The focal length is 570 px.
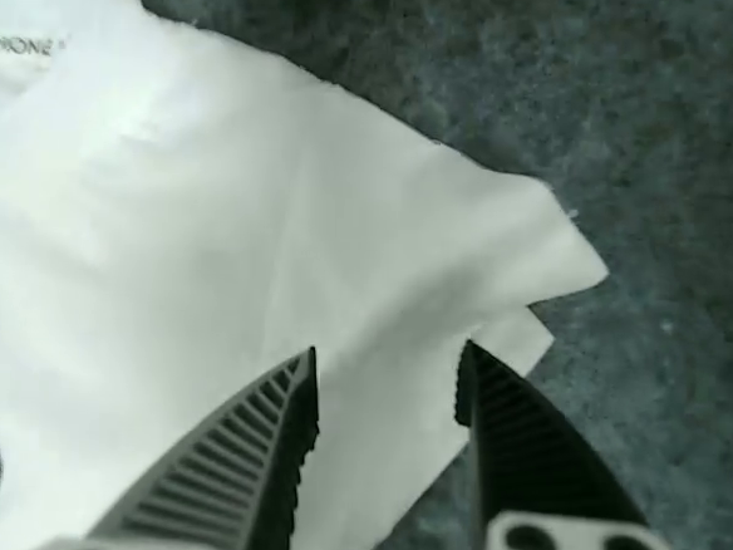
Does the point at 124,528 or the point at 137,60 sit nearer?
the point at 124,528

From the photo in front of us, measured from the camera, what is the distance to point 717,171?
14.1 cm

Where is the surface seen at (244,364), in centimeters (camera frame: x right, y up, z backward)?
(-3.5, -2.5, -16.0)

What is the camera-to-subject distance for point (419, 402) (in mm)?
152

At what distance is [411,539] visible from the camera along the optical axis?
0.154 metres

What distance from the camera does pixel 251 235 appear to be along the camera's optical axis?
6.28 inches

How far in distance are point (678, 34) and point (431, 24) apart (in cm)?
6.2

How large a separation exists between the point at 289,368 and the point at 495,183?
0.072 metres

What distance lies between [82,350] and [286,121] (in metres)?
0.092

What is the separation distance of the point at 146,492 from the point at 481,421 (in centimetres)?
5.7

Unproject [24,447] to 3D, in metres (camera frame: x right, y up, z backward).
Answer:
(-0.105, -0.053, -0.173)

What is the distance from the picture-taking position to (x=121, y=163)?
16.4cm

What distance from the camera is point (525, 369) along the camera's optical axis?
0.148 metres

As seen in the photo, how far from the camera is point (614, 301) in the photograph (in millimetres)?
145

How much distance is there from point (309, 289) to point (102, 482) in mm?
86

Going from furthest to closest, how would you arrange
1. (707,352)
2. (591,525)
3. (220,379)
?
1. (220,379)
2. (707,352)
3. (591,525)

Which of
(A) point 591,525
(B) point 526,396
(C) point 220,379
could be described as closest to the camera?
(A) point 591,525

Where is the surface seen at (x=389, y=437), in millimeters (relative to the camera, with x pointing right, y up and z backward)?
(6, -44, -154)

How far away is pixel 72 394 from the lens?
17.0cm

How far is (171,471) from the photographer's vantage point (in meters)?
0.091

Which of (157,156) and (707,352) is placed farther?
(157,156)
